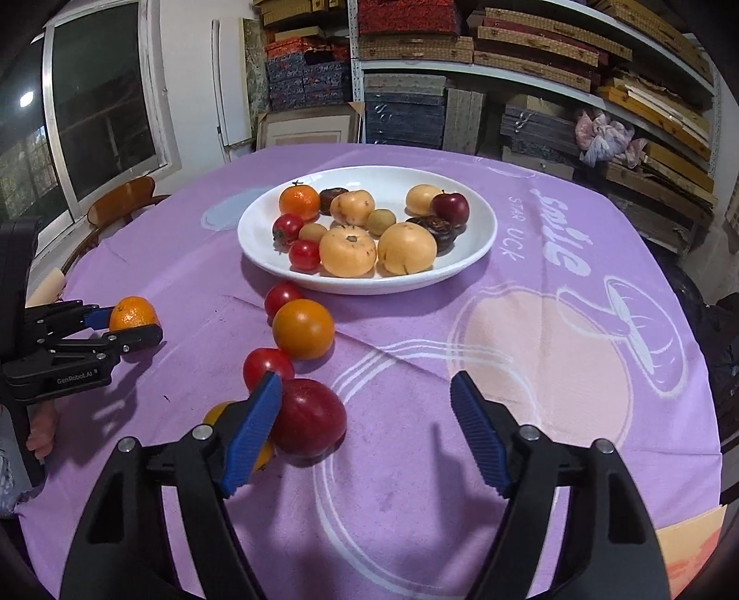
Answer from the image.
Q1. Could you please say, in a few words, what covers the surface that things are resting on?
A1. A purple printed tablecloth.

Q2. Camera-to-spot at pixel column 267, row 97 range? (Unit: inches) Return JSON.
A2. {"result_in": 51.9}

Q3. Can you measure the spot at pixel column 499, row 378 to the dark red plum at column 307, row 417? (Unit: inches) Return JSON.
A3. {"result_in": 4.7}

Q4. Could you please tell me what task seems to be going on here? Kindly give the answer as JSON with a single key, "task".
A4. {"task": "picking up fruit from the table, perhaps to place it in the dish"}

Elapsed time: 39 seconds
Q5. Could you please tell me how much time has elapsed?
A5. The elapsed time is 39 seconds.

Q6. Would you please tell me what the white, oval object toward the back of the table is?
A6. It is a white dish.

